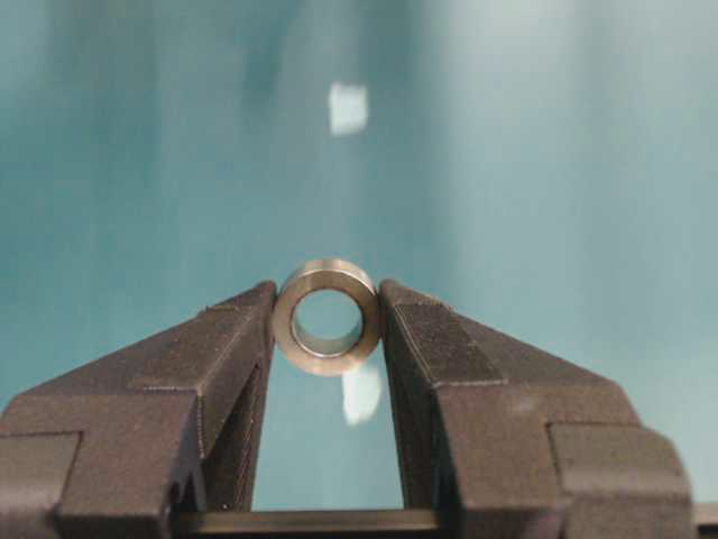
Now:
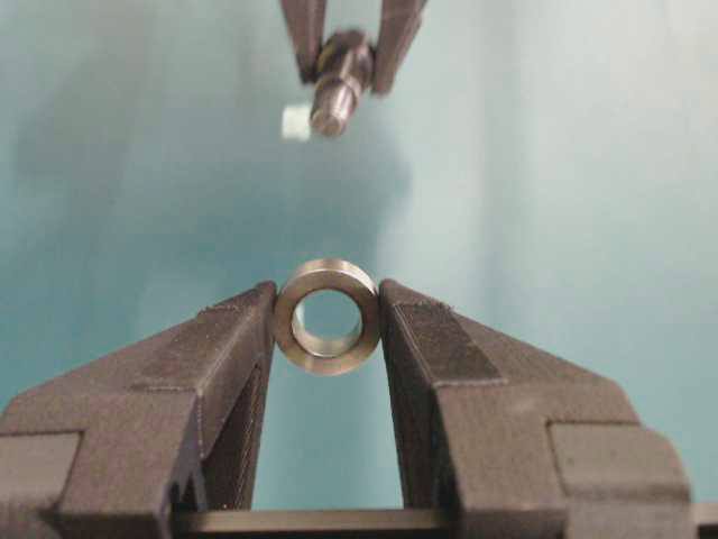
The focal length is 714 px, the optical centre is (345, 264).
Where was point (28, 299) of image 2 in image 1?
[86, 179]
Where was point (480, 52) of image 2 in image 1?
out of view
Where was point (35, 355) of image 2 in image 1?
[106, 238]
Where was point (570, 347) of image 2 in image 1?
[676, 155]
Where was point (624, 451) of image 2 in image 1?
on the gripper
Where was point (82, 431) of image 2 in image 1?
on the gripper
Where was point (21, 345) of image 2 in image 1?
[90, 229]
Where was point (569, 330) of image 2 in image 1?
[675, 136]
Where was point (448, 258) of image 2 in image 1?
[529, 68]
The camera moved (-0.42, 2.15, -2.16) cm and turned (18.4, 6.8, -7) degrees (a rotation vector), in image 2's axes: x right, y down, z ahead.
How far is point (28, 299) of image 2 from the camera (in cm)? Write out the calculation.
Match in image 1: (86, 179)
Lens distortion: small
Without the rotation = (86, 179) rotated by (-18.4, -6.8, 7) degrees = (-18, 373)
Shift in y = 373 - 299 = 74 px
Pixels from centre = 373 - 264 = 109 px
Depth = (focal length * move down - pixels from centre * move ahead) / shift = (714 * 2.15 - 109 * (-2.16)) / 74 = (1535.1 - (-235.44)) / 74 = 1770.54 / 74 = 23.9 cm
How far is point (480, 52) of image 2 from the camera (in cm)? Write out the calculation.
Match in image 1: out of view, so can't triangulate
Depth ~ 31.2 cm
